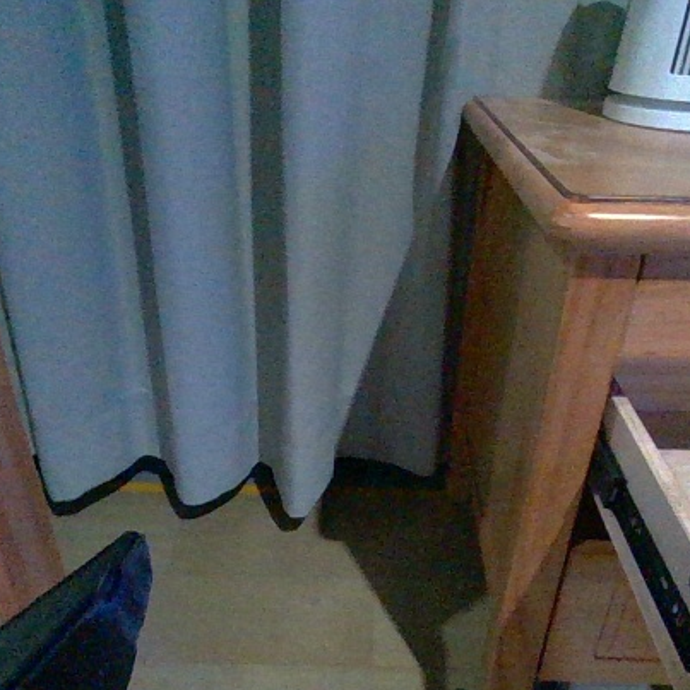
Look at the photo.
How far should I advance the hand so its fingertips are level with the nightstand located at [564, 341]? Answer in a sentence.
The approach-axis offset between the TCP and the nightstand located at [564, 341] is 282 mm.
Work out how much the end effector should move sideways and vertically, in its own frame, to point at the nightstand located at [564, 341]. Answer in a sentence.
In gripper coordinates, pointing the fingers straight at the nightstand located at [564, 341] calls for a shift of 110 mm right and 87 mm down.
